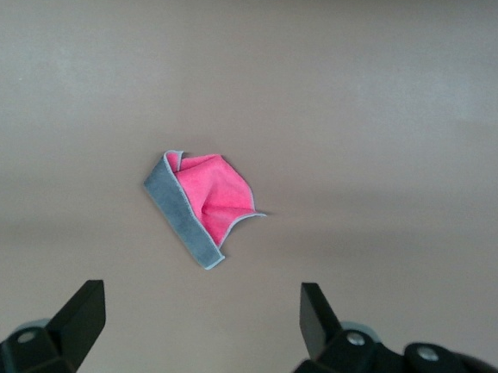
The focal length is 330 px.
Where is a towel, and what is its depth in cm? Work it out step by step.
Pixel: (200, 192)
Endpoints: (171, 150), (228, 233)
Size in the image = √((228 − 171)² + (233 − 150)²) = 101 px
Physical size ≈ 17.0 cm
Distance = focal length × physical size / size in the image = 330 × 17.0 / 101 = 55.5 cm
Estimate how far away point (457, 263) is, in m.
0.600
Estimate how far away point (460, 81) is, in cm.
55.4
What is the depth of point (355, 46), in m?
0.542
